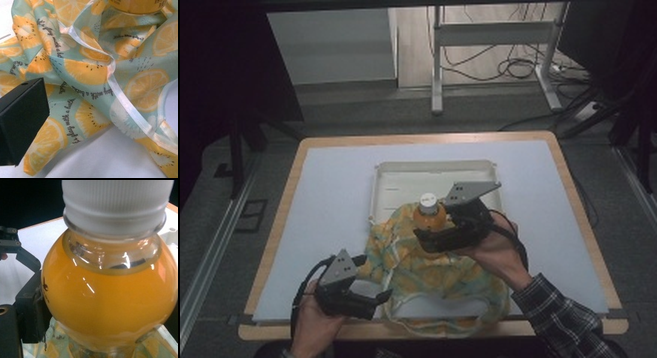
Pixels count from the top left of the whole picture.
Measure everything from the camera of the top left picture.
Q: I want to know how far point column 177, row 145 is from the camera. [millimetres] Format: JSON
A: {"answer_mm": 113}
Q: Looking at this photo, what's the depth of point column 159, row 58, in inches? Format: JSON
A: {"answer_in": 5.4}
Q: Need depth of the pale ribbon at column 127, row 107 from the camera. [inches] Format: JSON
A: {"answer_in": 4.9}
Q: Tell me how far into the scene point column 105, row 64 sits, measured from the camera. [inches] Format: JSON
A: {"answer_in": 5.5}
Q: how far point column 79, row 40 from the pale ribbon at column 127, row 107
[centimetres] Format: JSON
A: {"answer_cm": 7.0}
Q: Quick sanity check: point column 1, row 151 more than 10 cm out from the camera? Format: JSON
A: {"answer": false}
